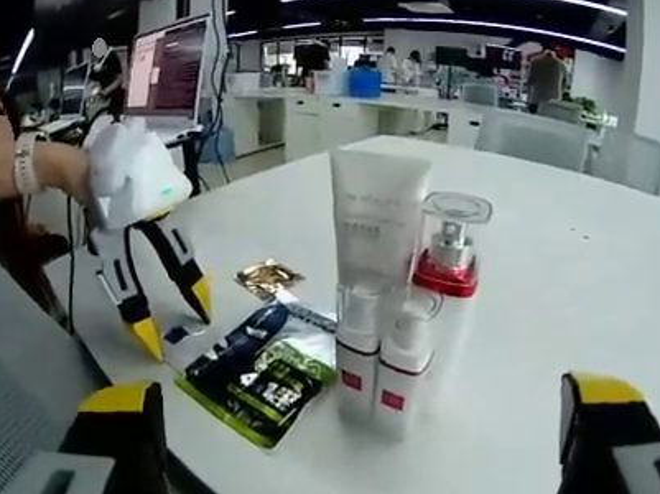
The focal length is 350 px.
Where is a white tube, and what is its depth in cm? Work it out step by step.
Pixel: (379, 188)
Edges: (335, 216), (419, 219)
Size in the image = √((419 - 335)² + (219 - 216)²) = 84 px
Physical size ≈ 5.0 cm
Depth = focal length · physical size / size in the image = 350 · 5.0 / 84 = 20.8 cm
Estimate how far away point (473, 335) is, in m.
0.324
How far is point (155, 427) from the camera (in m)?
0.074
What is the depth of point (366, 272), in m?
0.210
